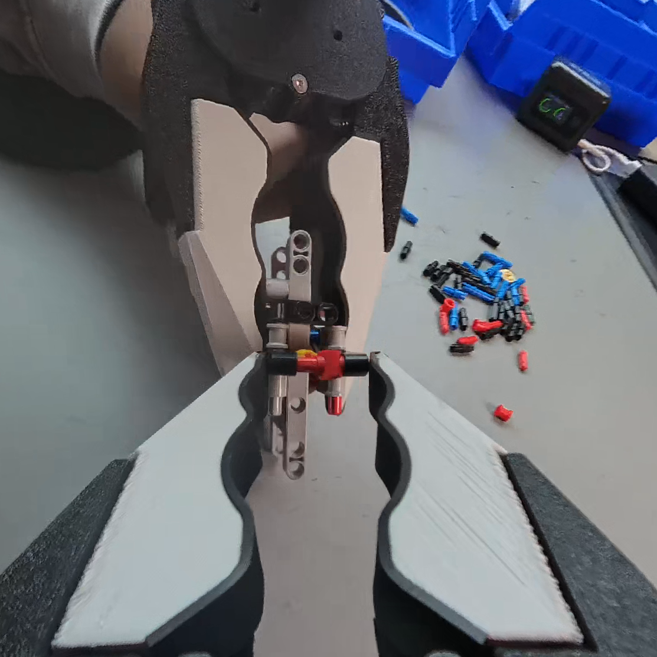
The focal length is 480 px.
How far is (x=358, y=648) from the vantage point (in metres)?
0.165

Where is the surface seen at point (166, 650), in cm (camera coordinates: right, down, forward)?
(-2.2, 4.3, 5.6)

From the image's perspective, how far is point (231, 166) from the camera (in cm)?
16.4

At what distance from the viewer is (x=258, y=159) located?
16.9 cm

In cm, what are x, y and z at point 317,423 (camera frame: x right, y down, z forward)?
(-0.6, 4.9, 22.4)

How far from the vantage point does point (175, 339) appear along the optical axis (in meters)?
0.225

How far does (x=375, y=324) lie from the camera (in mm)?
284

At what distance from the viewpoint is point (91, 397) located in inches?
7.53

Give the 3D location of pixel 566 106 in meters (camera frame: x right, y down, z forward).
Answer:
(0.247, -0.220, 0.548)

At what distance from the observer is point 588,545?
2.82 inches

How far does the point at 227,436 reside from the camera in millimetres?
96

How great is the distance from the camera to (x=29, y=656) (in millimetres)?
53
